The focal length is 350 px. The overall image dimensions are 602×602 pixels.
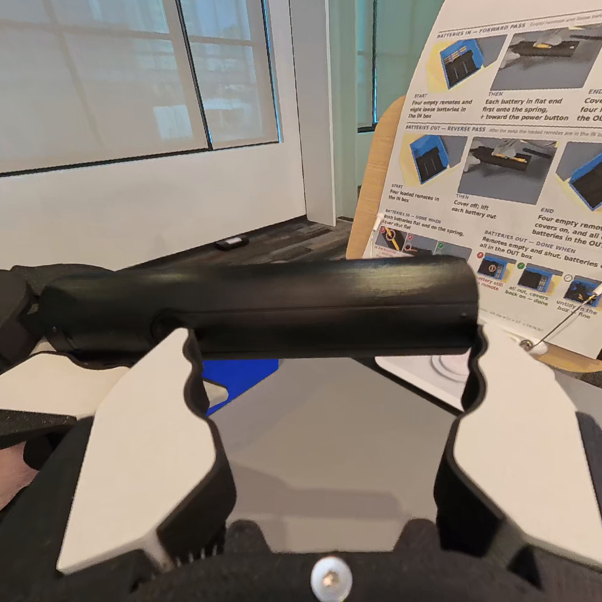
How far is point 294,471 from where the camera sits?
371 millimetres

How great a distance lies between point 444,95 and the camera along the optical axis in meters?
0.390

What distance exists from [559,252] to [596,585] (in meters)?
0.339

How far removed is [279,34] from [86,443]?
12.346 ft

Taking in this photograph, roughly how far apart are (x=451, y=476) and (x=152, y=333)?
12.3cm

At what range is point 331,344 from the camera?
0.134m

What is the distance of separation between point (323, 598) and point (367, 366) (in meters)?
0.487

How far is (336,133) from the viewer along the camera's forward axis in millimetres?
3539

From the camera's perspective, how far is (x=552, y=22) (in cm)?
32.8

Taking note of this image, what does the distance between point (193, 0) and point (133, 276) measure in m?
3.393

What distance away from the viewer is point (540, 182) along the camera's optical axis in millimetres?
317

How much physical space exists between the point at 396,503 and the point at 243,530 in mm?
332

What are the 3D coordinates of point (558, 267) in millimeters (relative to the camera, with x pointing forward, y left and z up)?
(304, -243, 29)

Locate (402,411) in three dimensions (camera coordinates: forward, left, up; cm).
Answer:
(42.7, -13.6, -14.8)

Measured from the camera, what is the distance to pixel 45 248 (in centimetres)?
251.1

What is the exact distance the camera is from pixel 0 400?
0.483 feet

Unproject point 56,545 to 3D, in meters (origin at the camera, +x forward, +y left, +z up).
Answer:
(0.059, 0.040, -0.042)

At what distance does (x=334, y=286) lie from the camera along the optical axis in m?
0.130
